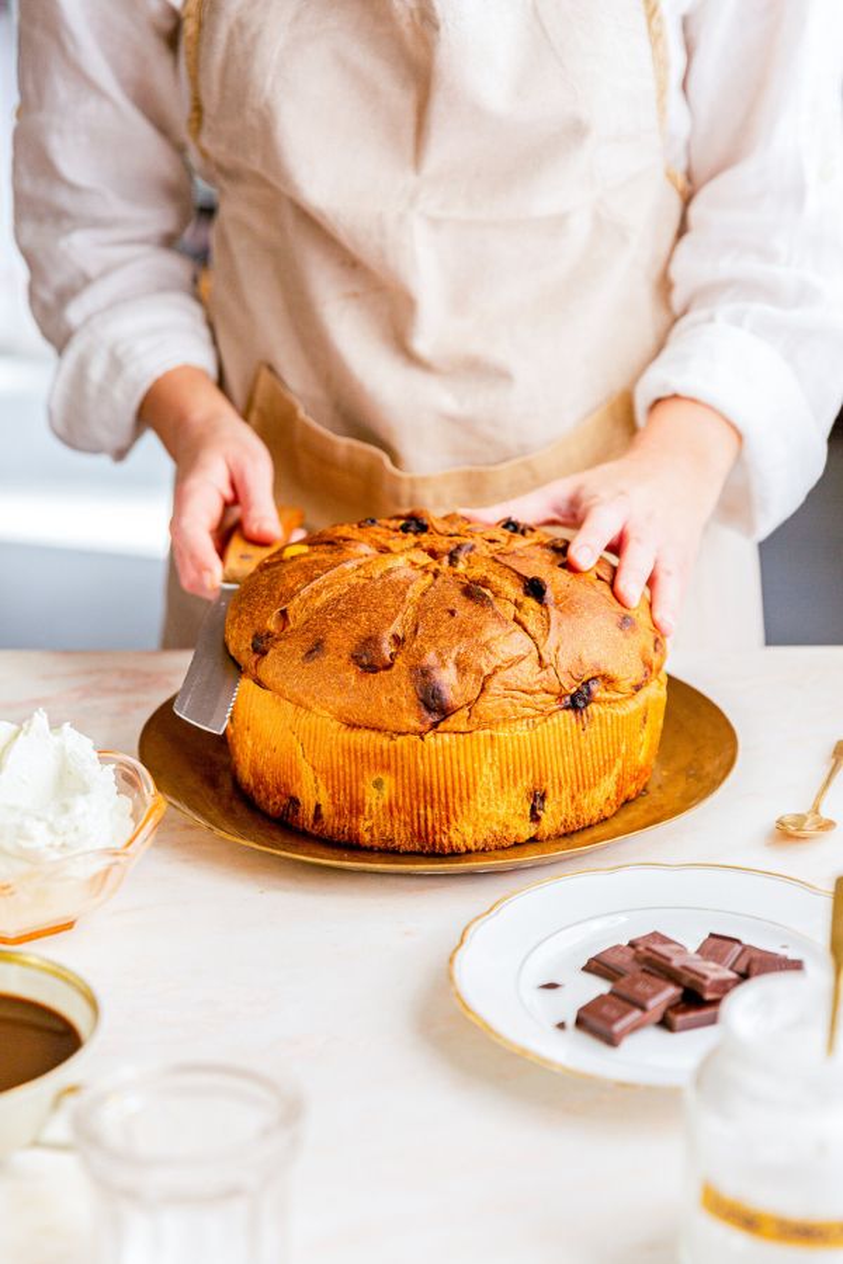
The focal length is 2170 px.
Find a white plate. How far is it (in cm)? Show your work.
Position in the image: (603, 922)
Edges: (460, 1000), (828, 896)
Span in pixels = √((828 − 460)² + (1000 − 896)²) = 382 px
Real span ≈ 17.1 cm
Depth = focal length × real span / span in pixels = 2170 × 17.1 / 382 = 97.1 cm
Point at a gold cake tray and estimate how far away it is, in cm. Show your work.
Position in the image: (249, 827)
Edges: (173, 802), (725, 777)
Span in pixels = √((725 − 173)² + (802 − 777)²) = 553 px
Real span ≈ 29.0 cm
Depth = focal length × real span / span in pixels = 2170 × 29.0 / 553 = 113.8 cm
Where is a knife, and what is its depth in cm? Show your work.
Position in the image: (212, 649)
Edges: (193, 722), (280, 506)
Span in pixels = √((280 − 193)² + (722 − 506)²) = 233 px
Real span ≈ 12.5 cm
Depth = focal length × real span / span in pixels = 2170 × 12.5 / 233 = 116.4 cm
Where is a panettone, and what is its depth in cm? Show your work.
Position in the image: (441, 687)
Edges: (243, 670), (661, 700)
Span in pixels = √((661 − 243)² + (700 − 670)²) = 419 px
Real span ≈ 21.0 cm
Depth = focal length × real span / span in pixels = 2170 × 21.0 / 419 = 108.8 cm
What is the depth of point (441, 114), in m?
1.326
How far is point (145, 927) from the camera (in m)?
1.028
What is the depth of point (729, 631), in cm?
153.1
